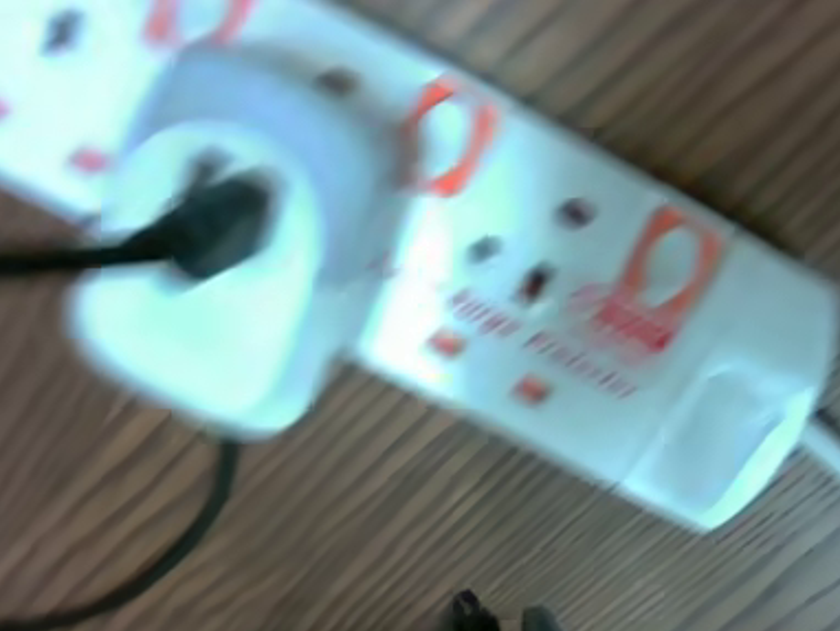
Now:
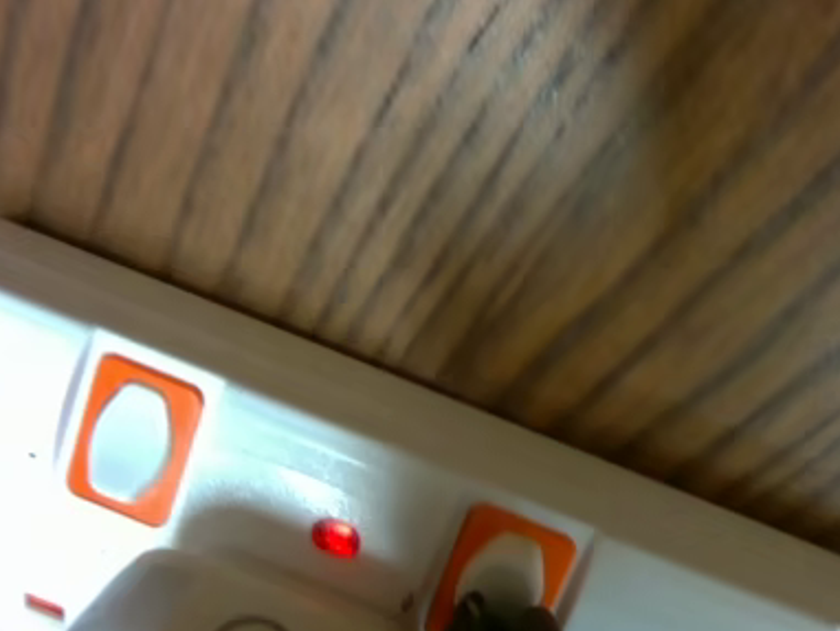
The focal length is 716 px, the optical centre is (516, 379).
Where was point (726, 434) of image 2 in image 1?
[595, 89]
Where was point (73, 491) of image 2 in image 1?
[149, 37]
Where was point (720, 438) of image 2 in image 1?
[590, 92]
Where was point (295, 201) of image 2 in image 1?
out of view
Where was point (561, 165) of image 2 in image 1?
out of view
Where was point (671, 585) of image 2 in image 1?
[555, 143]
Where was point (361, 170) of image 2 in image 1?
out of view
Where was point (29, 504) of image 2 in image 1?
[110, 46]
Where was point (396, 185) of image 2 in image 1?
out of view
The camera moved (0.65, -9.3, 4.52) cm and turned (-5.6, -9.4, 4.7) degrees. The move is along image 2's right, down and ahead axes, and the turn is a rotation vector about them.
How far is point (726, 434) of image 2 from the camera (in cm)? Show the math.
In image 1: (595, 89)
Lens distortion: small
With the camera's turn undone = (595, 89) rotated by (5.6, 9.4, -4.7) degrees = (695, -18)
Parallax in y = -18 − 434 = -452 px
Pixels from centre = -18 − 379 = -397 px
Depth = (focal length × move down − pixels from centre × move ahead) / parallax = (716 × (-9.3) − (-397) × 4.52) / (-452) = (-6658.8 − (-1794.44)) / (-452) = -4864.36 / (-452) = 10.8 cm
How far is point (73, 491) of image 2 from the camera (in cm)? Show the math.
In image 1: (149, 37)
Lens distortion: small
With the camera's turn undone = (149, 37) rotated by (5.6, 9.4, -4.7) degrees = (245, 2)
Parallax in y = 2 − 491 = -489 px
Pixels from centre = 2 − 379 = -377 px
Depth = (focal length × move down − pixels from centre × move ahead) / parallax = (716 × (-9.3) − (-377) × 4.52) / (-489) = (-6658.8 − (-1704.04)) / (-489) = -4954.76 / (-489) = 10.1 cm
